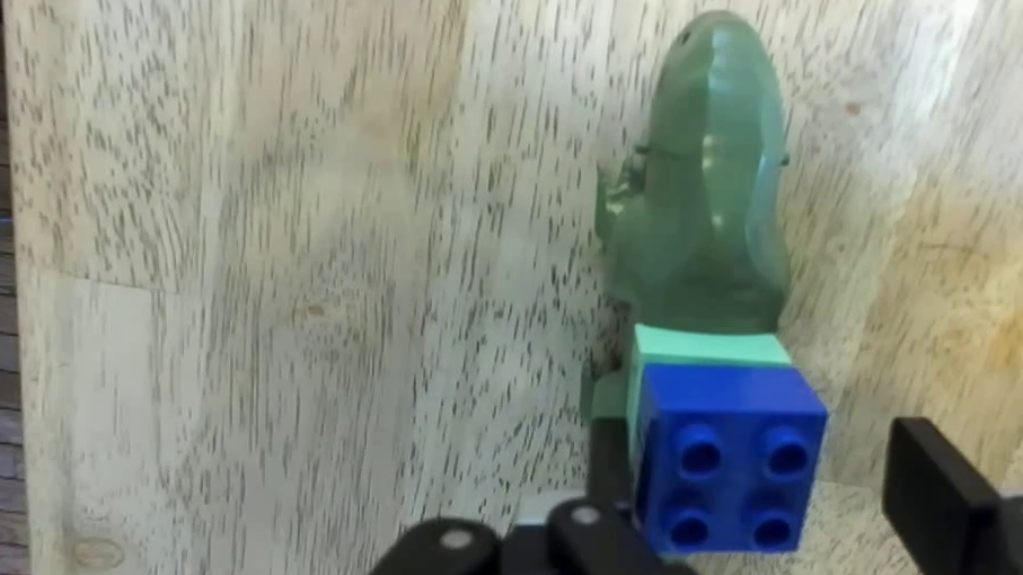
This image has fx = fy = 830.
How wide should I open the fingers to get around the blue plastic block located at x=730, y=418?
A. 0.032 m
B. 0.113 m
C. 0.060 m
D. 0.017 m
A

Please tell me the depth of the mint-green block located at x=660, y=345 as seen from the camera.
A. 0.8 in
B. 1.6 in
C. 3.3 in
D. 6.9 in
D

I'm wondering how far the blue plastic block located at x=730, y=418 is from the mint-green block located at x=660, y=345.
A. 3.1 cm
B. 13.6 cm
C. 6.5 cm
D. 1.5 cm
A

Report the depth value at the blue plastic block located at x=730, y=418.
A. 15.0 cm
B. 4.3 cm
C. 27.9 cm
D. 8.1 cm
A

